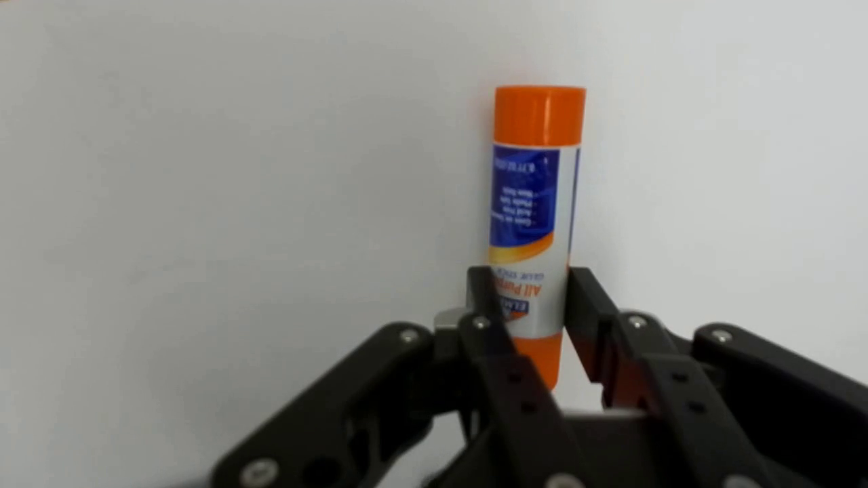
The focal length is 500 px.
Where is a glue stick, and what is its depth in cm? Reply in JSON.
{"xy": [538, 110], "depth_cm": 14.1}
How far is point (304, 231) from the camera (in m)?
0.18
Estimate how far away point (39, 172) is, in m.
0.16
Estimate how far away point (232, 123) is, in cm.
16.2
